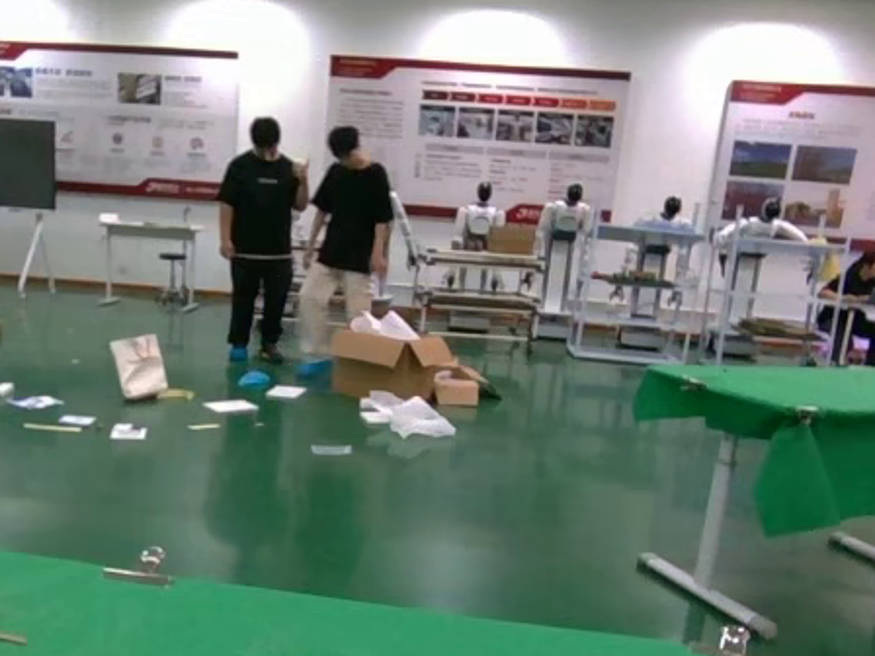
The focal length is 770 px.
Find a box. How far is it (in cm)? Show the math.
Pixel: (368, 362)
Edge pixels: (333, 364), (450, 364)
Size in the image = 450 − 333 = 117 px
Physical size ≈ 66.5 cm
Distance from the camera = focal length × physical size ÷ size in the image = 770 × 66.5 ÷ 117 = 437.6 cm
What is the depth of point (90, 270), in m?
6.97
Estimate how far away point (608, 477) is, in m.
3.43
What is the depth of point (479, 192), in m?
6.40
